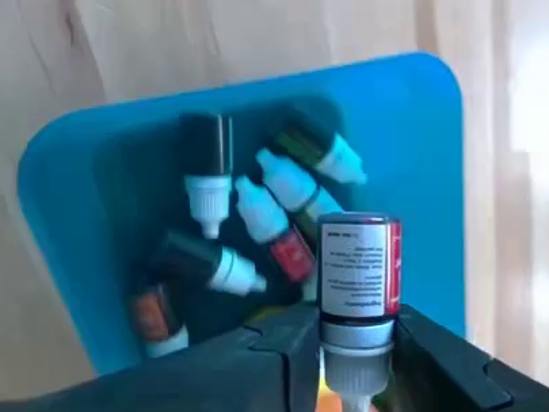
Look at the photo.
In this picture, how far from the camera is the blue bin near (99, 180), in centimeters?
15.9 centimeters
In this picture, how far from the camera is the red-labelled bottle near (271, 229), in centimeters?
16.8 centimeters
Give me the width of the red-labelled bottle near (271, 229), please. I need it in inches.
0.6 inches
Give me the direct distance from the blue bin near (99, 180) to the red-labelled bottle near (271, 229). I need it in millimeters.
65 millimeters
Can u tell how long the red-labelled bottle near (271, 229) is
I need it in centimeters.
4.7 centimeters
